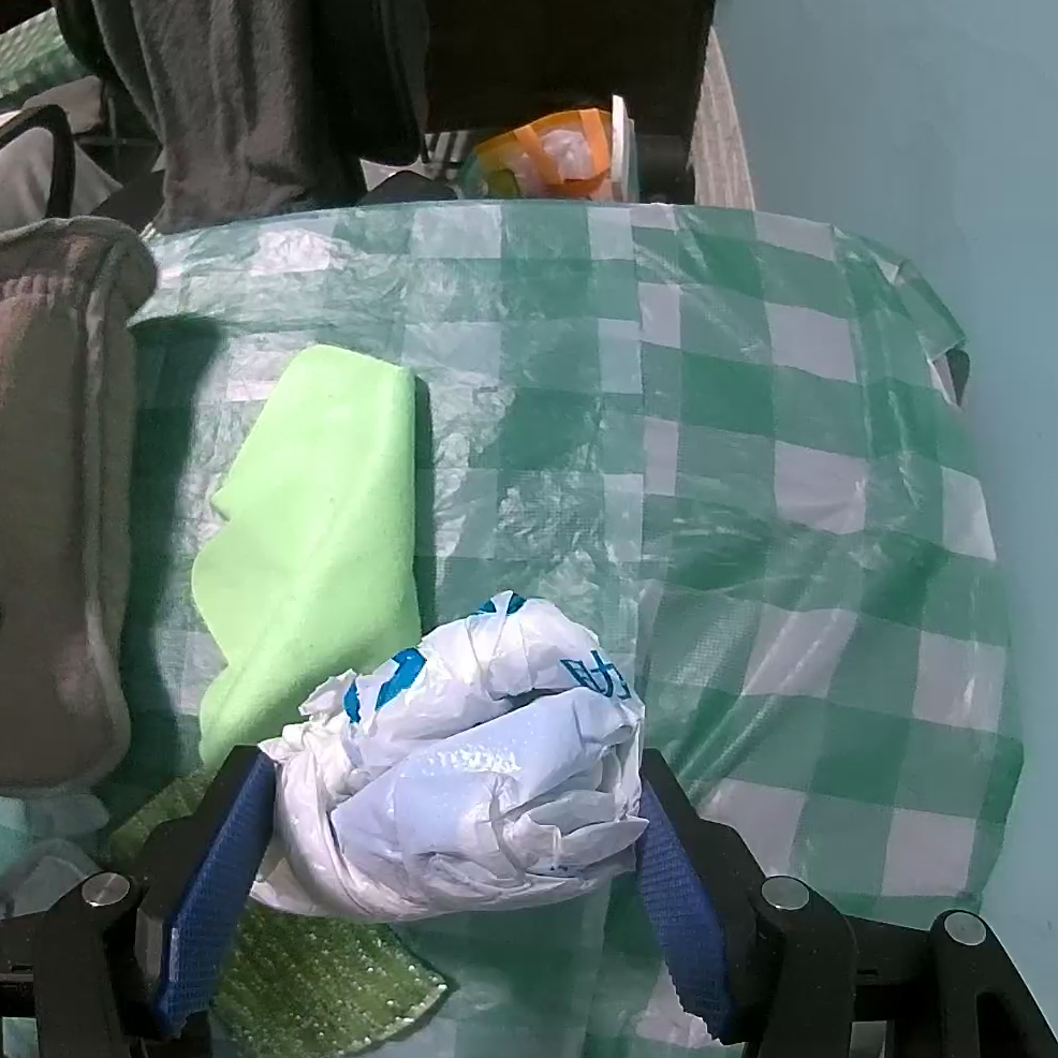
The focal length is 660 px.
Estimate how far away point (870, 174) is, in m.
0.267
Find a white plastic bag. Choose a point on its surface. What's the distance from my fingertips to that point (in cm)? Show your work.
Where the fingertips would meet: pixel (448, 777), depth ≈ 12.9 cm
White plastic bag: pixel (473, 774), depth ≈ 9.4 cm
Ahead = object depth − fingertip depth = 9.4 − 12.9 = -3.5 cm
Right of the fingertips ≈ 0.3 cm
Down from the fingertips ≈ -1.0 cm
Straight-line distance = √(ahead² + right² + down²) = √((-3.5)² + 0.3² + (-1.0)²) = 3.7 cm
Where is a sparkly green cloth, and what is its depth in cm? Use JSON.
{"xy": [307, 992], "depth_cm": 17.5}
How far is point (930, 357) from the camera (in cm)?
18.8
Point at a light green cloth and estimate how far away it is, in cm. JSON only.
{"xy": [307, 590], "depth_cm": 19.1}
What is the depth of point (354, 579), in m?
0.190
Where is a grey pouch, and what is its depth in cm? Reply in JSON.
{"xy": [9, 483], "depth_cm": 17.6}
